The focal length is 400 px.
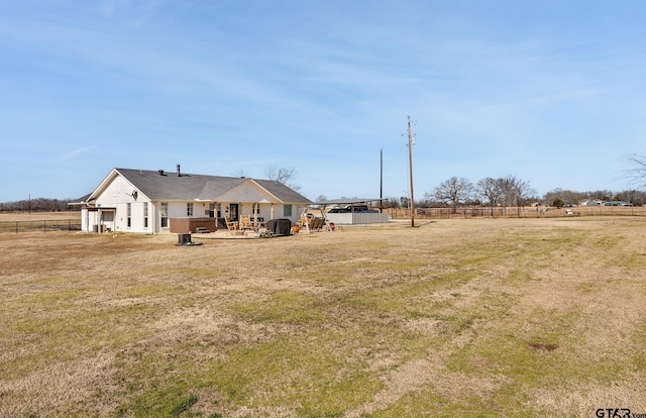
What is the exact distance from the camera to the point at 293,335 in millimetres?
5711

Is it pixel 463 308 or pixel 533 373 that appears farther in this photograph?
pixel 463 308

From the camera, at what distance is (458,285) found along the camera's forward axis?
9266mm

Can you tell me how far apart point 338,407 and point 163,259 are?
1154 cm

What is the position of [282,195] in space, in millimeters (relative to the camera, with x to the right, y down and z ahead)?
(-3835, -1278, 37594)

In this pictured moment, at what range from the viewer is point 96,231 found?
30.6m

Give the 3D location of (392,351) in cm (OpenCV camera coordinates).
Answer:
(88, 182, 512)

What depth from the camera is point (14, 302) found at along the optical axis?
25.0 feet

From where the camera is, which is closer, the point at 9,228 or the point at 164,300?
the point at 164,300

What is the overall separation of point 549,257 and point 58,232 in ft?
109

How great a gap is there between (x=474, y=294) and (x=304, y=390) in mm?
5534

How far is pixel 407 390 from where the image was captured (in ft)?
13.3

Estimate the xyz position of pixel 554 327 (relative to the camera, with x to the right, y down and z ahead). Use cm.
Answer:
(358, 183, 619)

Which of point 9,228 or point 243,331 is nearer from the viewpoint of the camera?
point 243,331

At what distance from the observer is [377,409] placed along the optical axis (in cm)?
367

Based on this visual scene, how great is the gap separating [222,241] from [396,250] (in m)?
9.65

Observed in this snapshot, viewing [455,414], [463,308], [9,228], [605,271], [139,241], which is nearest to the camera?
[455,414]

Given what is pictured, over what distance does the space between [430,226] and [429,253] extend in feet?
63.9

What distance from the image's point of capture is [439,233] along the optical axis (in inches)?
996

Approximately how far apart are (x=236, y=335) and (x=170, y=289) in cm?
380

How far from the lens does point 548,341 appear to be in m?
5.55

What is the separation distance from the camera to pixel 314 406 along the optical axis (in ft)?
12.2

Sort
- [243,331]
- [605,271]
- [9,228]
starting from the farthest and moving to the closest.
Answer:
[9,228] → [605,271] → [243,331]
